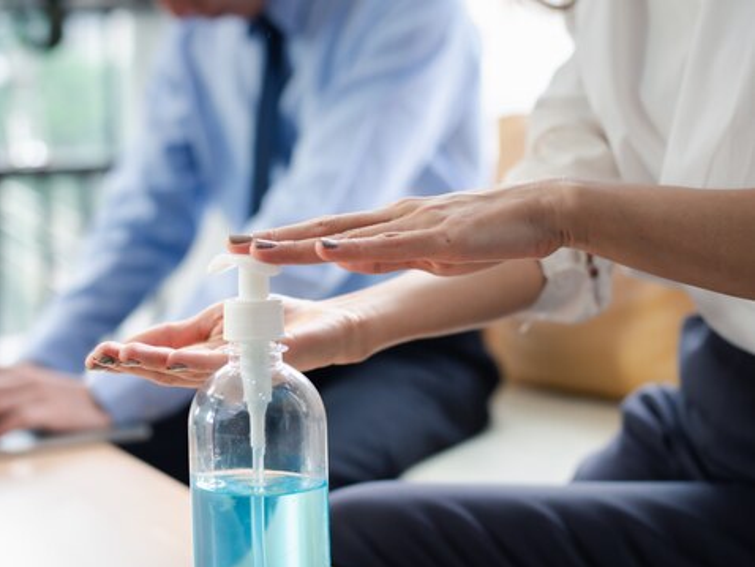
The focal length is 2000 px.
1. Tell me the distance from the camera to the point at <373, 523>.
1.32 m, roughly.
2. How far do you reckon the pump nozzle seen at <253, 338> is from the point at <373, 523>?
Best guess: 0.34 m.
3. Depth check: which is nearer the camera, the point at <533, 504> or the pump nozzle seen at <253, 338>?
The pump nozzle seen at <253, 338>, by the look of it.
4. From the viewpoint of this shot, is the point at <727, 485> under 0.5 m away? Return a boolean.
False
5. Find out if the point at <695, 383> is farther than 3 m from the camera
Return a boolean.
False
6. What distance separates the point at <695, 383> from the point at <727, 485>?
They're about 0.09 m apart.
